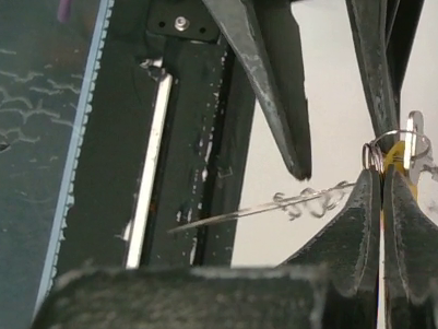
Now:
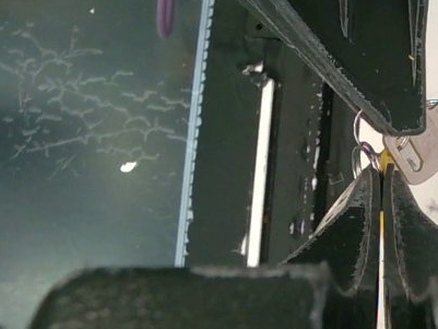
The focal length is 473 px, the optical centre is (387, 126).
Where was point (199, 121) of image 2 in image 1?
[89, 108]
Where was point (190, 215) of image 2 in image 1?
[71, 200]
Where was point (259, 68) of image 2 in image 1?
[158, 63]
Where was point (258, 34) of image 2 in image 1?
[160, 31]
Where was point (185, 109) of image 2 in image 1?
[74, 95]
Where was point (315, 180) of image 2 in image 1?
[205, 173]
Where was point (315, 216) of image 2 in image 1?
[203, 206]
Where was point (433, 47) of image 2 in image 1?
[324, 63]
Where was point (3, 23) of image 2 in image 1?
out of view
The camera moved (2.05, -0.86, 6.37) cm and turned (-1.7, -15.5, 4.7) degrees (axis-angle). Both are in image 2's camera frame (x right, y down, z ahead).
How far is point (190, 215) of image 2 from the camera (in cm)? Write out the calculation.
Match in image 1: (71, 200)
Lens distortion: too large to triangulate
Estimated depth ~ 43.8 cm
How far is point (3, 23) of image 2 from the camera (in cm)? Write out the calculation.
Match in image 1: out of view, so can't triangulate
Estimated depth ~ 48.3 cm
